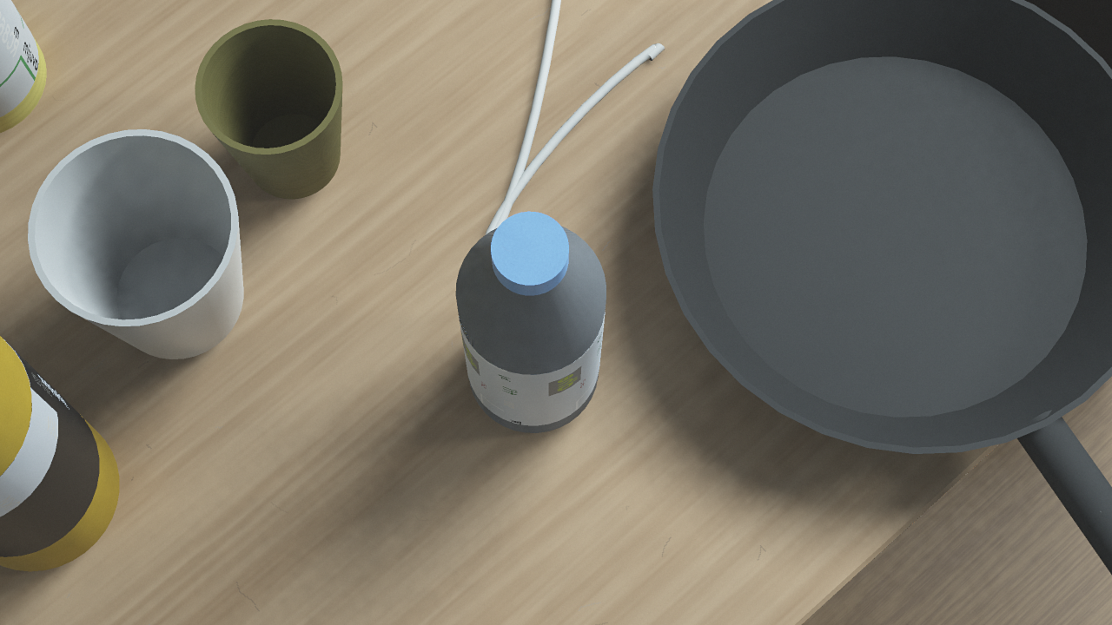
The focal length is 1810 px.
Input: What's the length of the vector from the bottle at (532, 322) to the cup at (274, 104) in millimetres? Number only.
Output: 234
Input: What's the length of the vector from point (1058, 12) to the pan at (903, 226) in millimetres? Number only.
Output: 434
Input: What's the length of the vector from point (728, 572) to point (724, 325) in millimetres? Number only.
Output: 115
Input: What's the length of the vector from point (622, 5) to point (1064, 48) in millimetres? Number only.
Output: 218
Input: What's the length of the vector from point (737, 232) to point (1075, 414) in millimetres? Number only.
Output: 778
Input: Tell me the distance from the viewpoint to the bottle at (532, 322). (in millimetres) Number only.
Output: 718
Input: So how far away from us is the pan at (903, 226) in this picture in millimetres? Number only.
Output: 878
